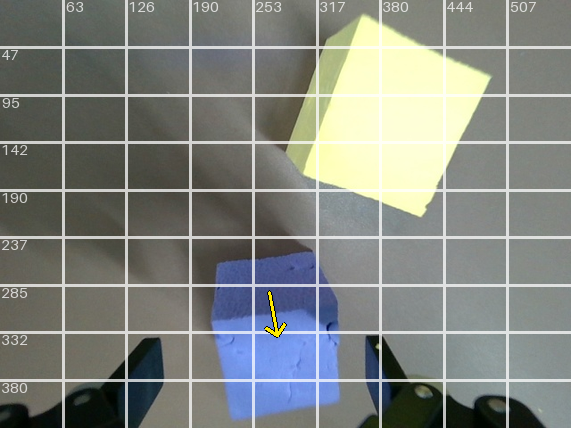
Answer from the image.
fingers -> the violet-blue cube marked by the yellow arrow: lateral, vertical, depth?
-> 6 millimeters to the right, 4 millimeters up, 1 millimeter back
